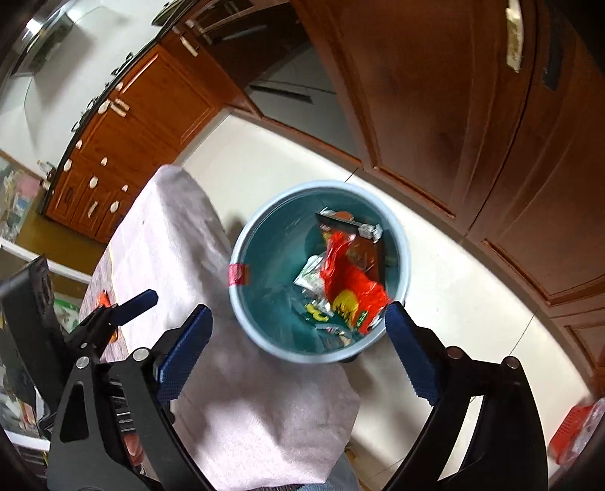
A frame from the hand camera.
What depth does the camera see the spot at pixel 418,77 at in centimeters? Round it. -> Around 24 centimetres.
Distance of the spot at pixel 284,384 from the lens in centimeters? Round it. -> Around 26 centimetres.
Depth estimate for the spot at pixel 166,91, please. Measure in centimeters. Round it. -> Around 94 centimetres.
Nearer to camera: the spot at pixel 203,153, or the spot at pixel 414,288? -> The spot at pixel 414,288.
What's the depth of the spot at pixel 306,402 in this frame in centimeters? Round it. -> Around 24 centimetres.
